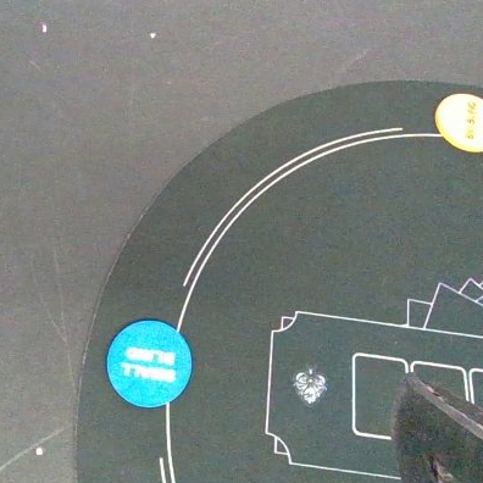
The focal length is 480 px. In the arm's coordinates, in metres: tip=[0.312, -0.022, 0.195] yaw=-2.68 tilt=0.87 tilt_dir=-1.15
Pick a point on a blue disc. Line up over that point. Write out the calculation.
Blue disc: at (149, 364)
Going straight down, the gripper lands at: (159, 436)
Error right in the picture: about -0.007 m
Error up in the picture: about 0.039 m
Picture right, in the arm's axes = (cos(yaw), sin(yaw)) = (cos(-2.68), sin(-2.68)) = (-0.895, -0.445)
Picture up, in the arm's axes = (-sin(yaw), cos(yaw)) = (0.445, -0.895)
Move = error right * picture right + error up * picture up = -0.007 * (-0.895, -0.445) + 0.039 * (0.445, -0.895) = (0.024, -0.032) m
Target = tip + move = (0.312, -0.022) + (0.024, -0.032) = (0.336, -0.054) m
Distance to move = sqrt(0.024^2 + (-0.032)^2) = 0.040 m
Lined up before moving (within 0.02 m)? 0.040 >= 0.02, so no
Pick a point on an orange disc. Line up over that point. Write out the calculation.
Orange disc: at (468, 121)
Going straight down, the gripper lands at: (159, 436)
Error right in the picture: about 0.224 m
Error up in the picture: about 0.219 m
Picture right, in the arm's axes = (cos(yaw), sin(yaw)) = (cos(-2.68), sin(-2.68)) = (-0.895, -0.445)
Picture up, in the arm's axes = (-sin(yaw), cos(yaw)) = (0.445, -0.895)
Move = error right * picture right + error up * picture up = 0.224 * (-0.895, -0.445) + 0.219 * (0.445, -0.895) = (-0.103, -0.296) m
Target = tip + move = (0.312, -0.022) + (-0.103, -0.296) = (0.209, -0.318) m
Distance to move = sqrt((-0.103)^2 + (-0.296)^2) = 0.313 m
Lined up before moving (within 0.02 m)? 0.313 >= 0.02, so no
